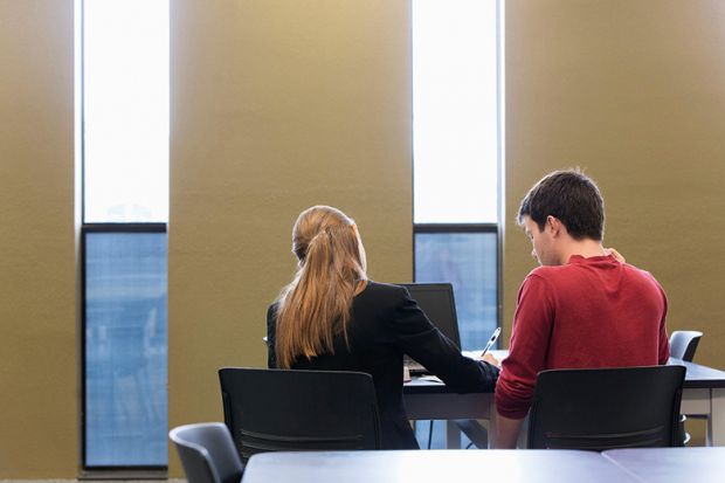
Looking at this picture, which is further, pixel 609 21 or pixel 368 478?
pixel 609 21

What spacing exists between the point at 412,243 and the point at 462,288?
447mm

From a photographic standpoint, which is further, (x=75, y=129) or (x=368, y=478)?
(x=75, y=129)

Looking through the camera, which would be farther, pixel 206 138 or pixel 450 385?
pixel 206 138

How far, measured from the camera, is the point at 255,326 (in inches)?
188

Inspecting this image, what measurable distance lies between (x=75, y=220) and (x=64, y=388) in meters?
0.93

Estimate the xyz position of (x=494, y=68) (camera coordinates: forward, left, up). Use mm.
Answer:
(5078, -780, 1026)

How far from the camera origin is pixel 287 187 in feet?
15.7

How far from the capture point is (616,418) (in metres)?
2.14

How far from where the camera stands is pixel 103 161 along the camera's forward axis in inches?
194

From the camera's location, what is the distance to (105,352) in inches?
193

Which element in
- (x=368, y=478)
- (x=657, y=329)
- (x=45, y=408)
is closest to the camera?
(x=368, y=478)

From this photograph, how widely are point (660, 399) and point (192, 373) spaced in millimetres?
3112

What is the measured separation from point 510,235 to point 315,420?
2983 millimetres

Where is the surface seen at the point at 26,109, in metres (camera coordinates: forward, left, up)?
(4.74, 1.86, 0.73)

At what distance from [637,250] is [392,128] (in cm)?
157

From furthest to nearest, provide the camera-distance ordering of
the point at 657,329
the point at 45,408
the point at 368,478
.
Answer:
the point at 45,408, the point at 657,329, the point at 368,478

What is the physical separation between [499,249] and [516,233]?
0.19 meters

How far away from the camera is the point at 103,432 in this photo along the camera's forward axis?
4.89 meters

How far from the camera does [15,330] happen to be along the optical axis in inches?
185

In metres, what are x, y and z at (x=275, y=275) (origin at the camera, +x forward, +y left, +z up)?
(4.78, 0.49, -0.19)

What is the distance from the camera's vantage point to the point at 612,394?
2.11 m

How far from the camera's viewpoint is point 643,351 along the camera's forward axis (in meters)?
2.29
